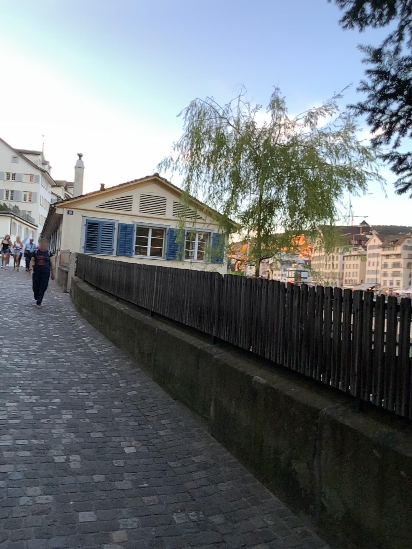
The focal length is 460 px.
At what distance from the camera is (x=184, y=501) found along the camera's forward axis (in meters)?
2.76

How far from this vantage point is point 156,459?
10.8 ft

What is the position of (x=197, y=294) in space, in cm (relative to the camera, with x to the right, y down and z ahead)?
(-8, 25, 447)

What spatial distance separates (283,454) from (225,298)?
1.47 m

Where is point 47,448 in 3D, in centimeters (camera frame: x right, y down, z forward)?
(-112, 128, 324)

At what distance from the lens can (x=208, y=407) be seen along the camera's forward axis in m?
3.91

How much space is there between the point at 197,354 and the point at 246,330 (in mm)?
775

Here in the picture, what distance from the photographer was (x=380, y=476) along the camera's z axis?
84.6 inches

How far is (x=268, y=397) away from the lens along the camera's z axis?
308 centimetres

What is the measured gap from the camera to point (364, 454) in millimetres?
2250

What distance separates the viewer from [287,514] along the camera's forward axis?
2691mm

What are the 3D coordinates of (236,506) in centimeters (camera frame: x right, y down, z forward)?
(19, 143, 276)

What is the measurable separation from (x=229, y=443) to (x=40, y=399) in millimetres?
1828

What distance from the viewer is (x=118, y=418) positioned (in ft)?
13.0

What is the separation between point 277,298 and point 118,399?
2066 millimetres

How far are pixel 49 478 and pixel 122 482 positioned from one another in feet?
1.48

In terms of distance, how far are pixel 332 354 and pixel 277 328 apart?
0.63 meters

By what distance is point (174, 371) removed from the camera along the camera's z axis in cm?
468
